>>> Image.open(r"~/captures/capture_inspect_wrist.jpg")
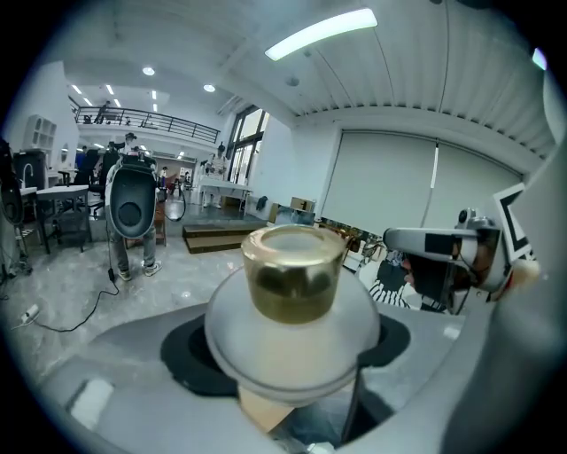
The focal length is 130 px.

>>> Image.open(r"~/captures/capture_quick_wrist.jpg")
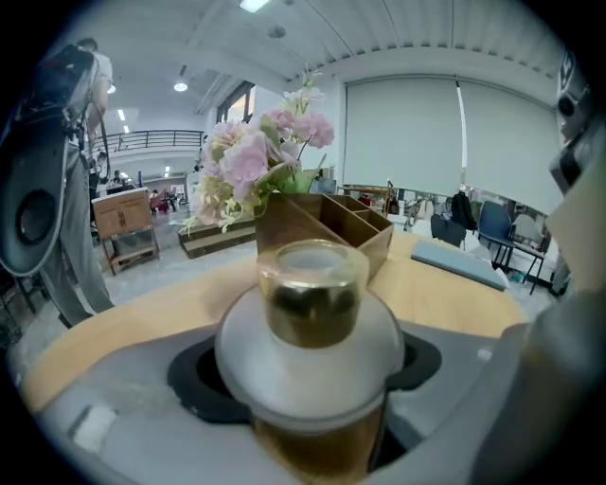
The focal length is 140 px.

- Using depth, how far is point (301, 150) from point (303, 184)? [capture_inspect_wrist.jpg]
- 0.76 metres
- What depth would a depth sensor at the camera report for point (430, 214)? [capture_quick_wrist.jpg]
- 1.36 metres
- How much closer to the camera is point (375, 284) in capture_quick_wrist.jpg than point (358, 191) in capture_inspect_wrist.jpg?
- 1.86 metres
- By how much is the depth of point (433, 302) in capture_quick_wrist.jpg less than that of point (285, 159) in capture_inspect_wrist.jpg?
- 2.65 metres
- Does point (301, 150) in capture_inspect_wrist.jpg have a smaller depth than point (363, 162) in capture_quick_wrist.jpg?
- no
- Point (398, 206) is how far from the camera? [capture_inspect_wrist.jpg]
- 1.67 metres
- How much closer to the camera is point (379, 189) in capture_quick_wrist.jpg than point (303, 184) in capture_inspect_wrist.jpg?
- 1.05 metres
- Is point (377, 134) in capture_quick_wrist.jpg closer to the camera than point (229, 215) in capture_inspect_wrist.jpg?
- yes
